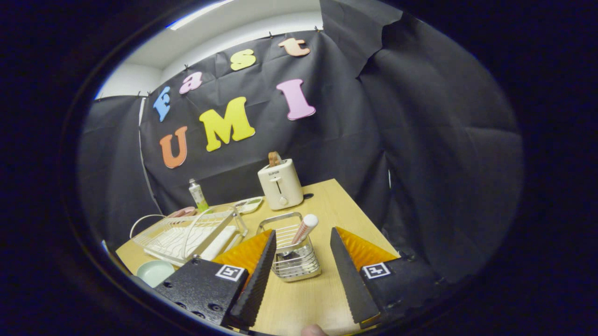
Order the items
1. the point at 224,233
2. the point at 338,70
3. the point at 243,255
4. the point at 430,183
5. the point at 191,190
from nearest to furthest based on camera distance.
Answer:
1. the point at 243,255
2. the point at 224,233
3. the point at 430,183
4. the point at 191,190
5. the point at 338,70

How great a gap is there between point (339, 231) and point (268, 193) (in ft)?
1.273

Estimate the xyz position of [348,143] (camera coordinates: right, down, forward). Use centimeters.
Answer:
(25.2, -18.5, 79.8)

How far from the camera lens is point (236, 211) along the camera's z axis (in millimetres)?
369

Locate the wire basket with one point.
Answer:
[292, 255]

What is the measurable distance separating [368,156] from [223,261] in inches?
33.89

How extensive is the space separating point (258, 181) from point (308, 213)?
0.499 m

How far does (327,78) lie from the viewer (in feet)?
2.398

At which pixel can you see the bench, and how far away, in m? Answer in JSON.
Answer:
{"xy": [327, 205], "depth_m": 0.423}

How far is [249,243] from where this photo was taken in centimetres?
11.1

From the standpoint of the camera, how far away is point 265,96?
0.753 meters

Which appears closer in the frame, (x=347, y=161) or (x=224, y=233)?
(x=224, y=233)

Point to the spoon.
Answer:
[302, 231]

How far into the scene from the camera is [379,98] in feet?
1.996

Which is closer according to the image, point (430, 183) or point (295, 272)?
point (295, 272)

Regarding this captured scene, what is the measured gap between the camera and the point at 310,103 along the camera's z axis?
2.503 ft

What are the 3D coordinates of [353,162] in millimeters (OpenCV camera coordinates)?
(284, -60, 815)

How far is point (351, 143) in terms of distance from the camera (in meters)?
0.797

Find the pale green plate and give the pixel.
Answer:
(155, 272)

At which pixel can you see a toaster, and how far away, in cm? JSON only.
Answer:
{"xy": [280, 184], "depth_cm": 47.8}

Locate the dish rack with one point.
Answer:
(187, 235)

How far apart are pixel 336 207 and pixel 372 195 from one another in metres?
0.566

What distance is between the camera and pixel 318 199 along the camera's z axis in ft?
1.600
